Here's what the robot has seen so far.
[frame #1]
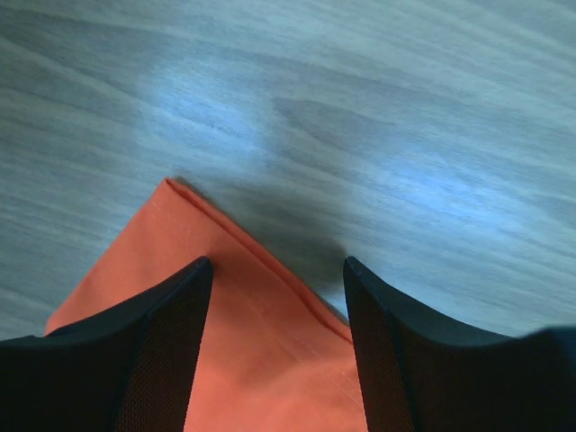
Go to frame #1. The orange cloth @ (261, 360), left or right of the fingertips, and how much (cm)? 0.7 centimeters left
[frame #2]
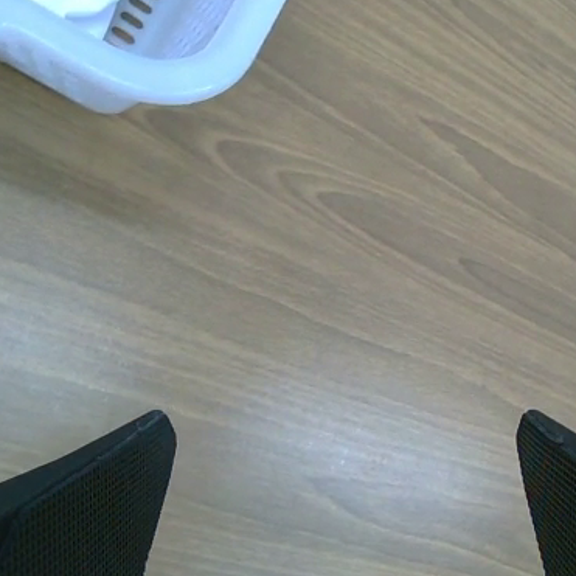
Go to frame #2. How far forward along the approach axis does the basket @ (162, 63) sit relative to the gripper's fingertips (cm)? approx. 10.8 centimeters
